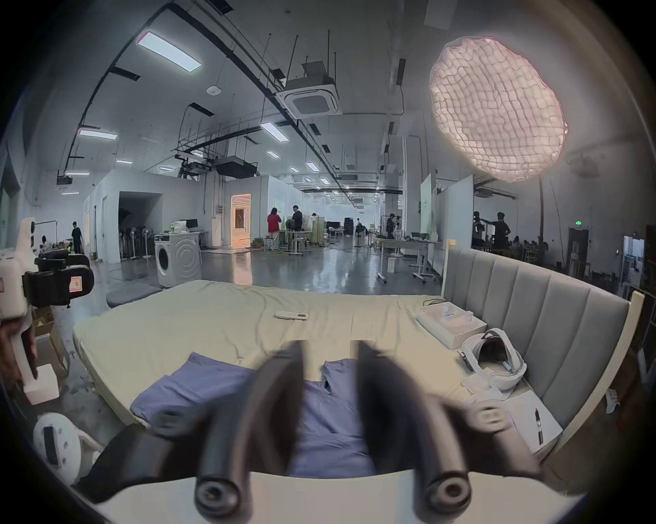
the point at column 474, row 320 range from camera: 67 centimetres
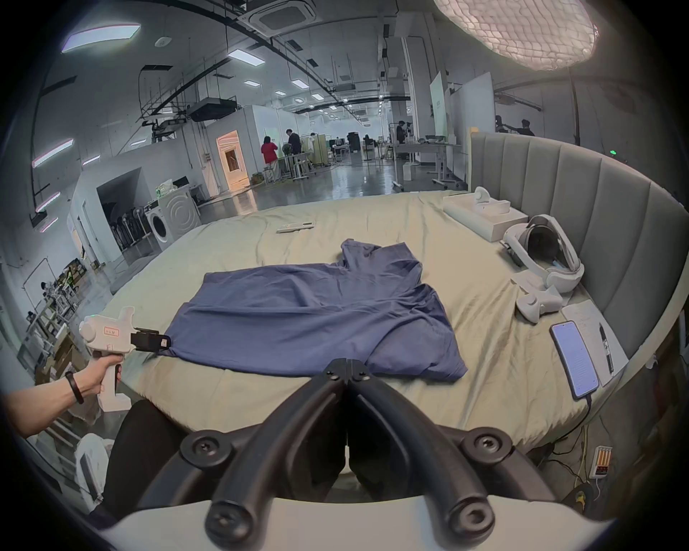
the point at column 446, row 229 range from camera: 62 centimetres
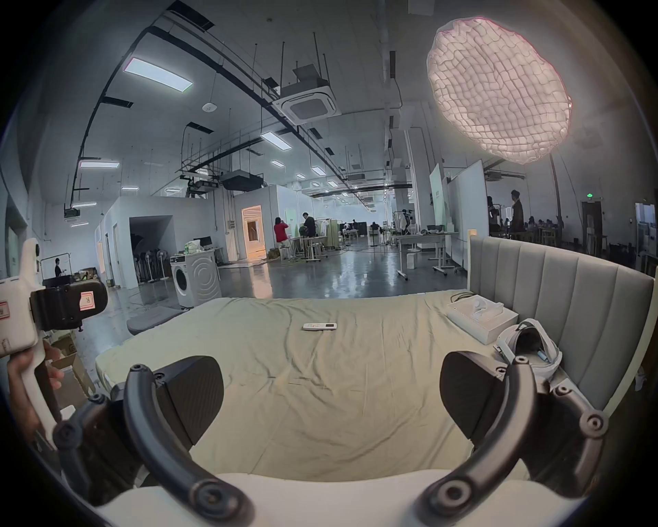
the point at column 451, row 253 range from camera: 396 centimetres
